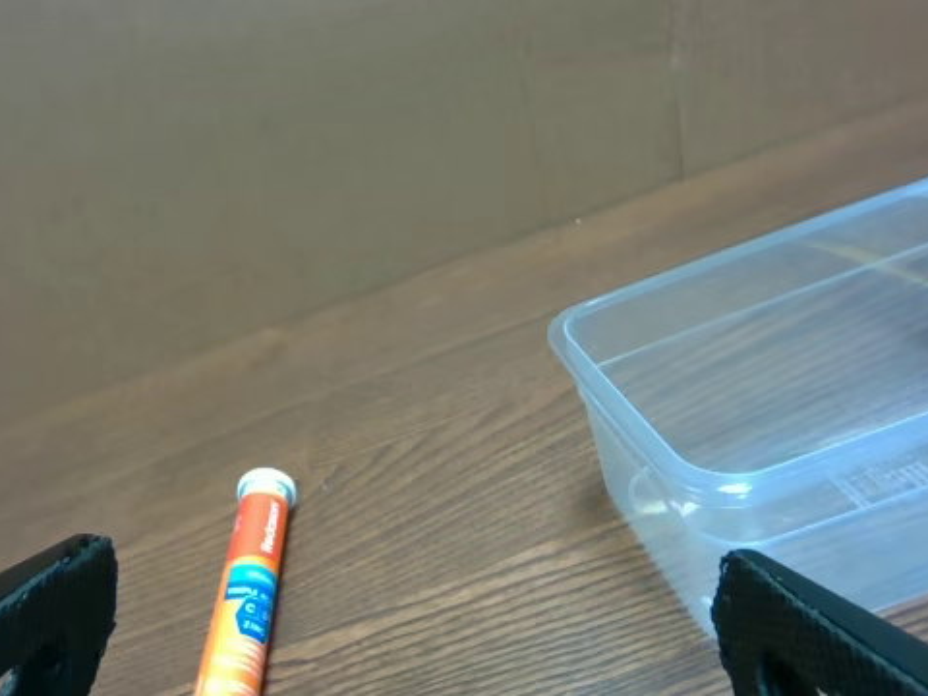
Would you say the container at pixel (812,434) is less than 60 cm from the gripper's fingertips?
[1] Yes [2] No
[1] Yes

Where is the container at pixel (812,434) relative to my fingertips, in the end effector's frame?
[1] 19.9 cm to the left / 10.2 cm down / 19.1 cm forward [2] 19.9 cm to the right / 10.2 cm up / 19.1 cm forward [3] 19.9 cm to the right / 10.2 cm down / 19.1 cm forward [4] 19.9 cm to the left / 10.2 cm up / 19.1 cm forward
[3] 19.9 cm to the right / 10.2 cm down / 19.1 cm forward

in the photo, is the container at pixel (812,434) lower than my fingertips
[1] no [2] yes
[1] no

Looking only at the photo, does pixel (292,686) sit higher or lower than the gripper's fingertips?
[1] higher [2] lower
[2] lower

